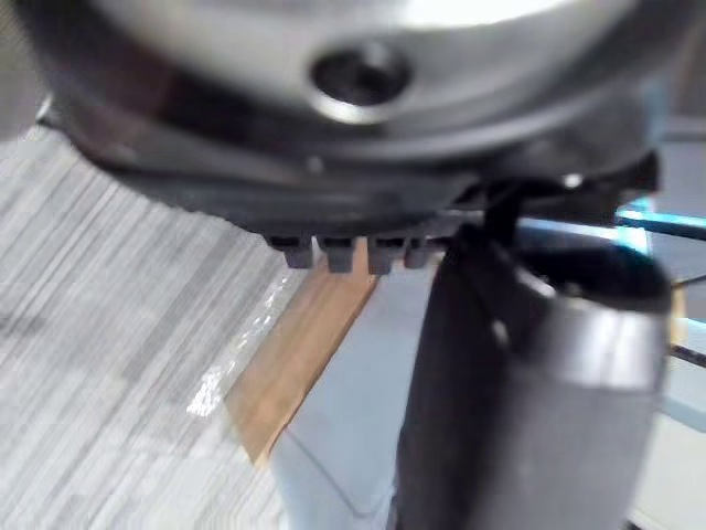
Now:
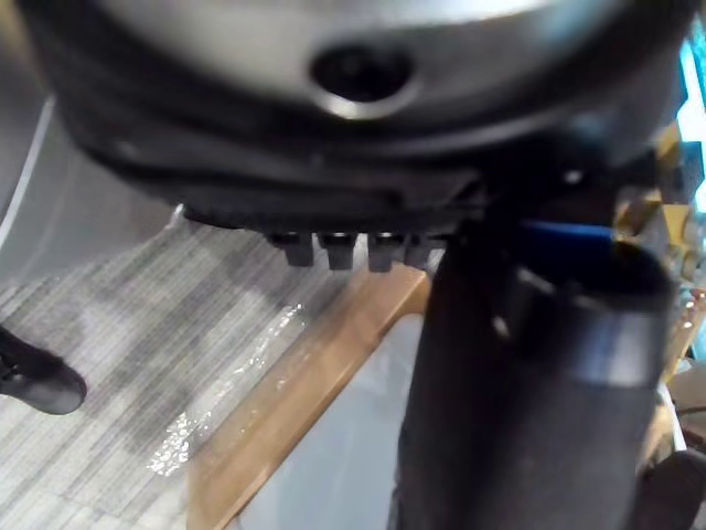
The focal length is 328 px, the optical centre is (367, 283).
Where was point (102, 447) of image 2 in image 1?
[148, 403]
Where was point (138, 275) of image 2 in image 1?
[153, 255]
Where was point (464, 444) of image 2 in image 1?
on the gripper
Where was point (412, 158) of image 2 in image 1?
on the gripper
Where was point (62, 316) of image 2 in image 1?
[93, 300]
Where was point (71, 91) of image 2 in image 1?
on the gripper
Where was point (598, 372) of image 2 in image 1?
moved
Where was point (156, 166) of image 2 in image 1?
on the gripper
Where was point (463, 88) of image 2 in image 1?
moved
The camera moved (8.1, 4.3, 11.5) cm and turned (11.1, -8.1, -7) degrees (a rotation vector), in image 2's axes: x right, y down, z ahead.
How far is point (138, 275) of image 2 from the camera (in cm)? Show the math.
Same point in image 1: (153, 255)
Lens distortion: small
Corrected for the turn = (153, 255) rotated by (-11.1, 8.1, 7) degrees = (215, 297)
Disparity in x = 215 - 138 = 77 px
Pixels from centre = 215 - 367 = -152 px
Depth = (focal length * move right - pixels from centre * move ahead) / disparity = (328 * 8.1 - (-152) * 11.5) / 77 = (2656.8 - (-1748)) / 77 = 4404.8 / 77 = 57.2 cm
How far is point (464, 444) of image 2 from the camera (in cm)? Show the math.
Same point in image 1: it moves with the camera, so can't triangulate
Depth: about 5.3 cm
